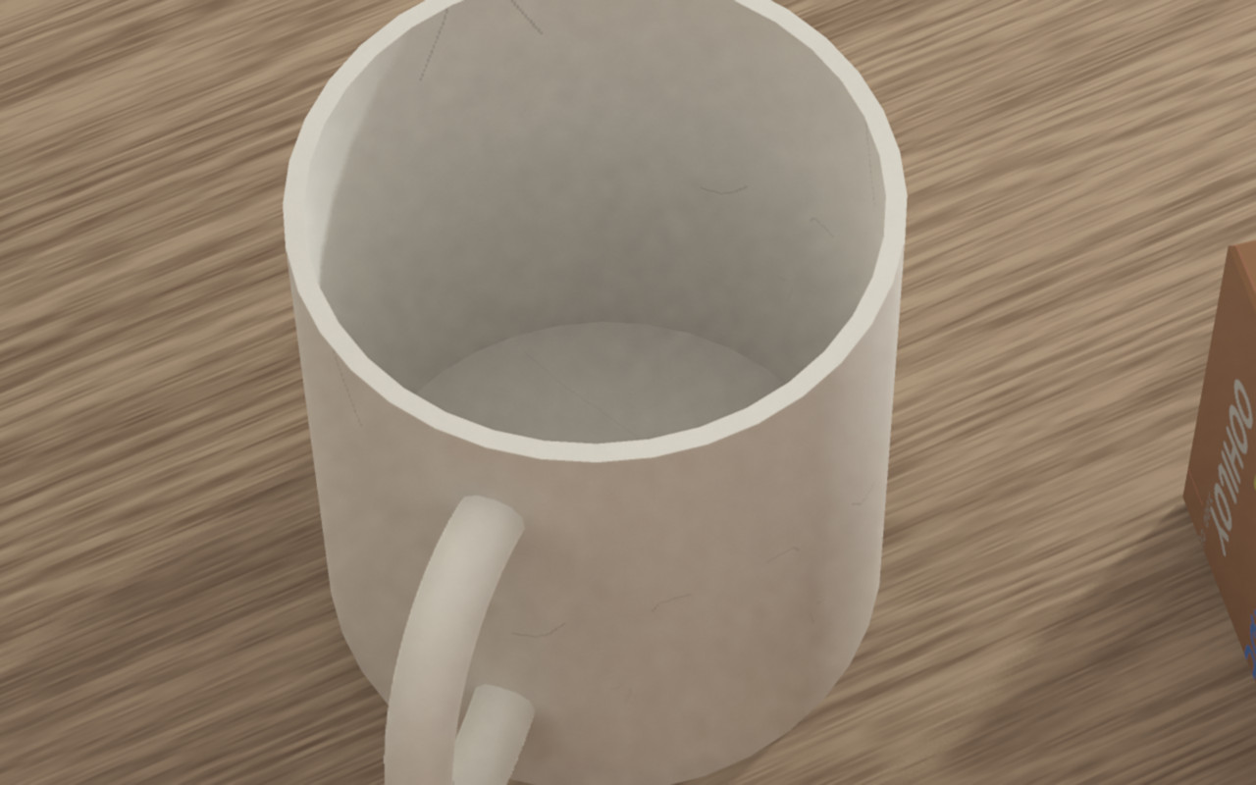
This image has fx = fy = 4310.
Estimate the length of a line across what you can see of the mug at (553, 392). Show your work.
True size ≈ 8.6 cm
Endpoints: (305, 392), (893, 392)
Size in the image = 893 - 305 = 588 px
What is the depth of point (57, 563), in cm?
69.6
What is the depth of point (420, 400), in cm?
59.9
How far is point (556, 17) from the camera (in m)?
0.648
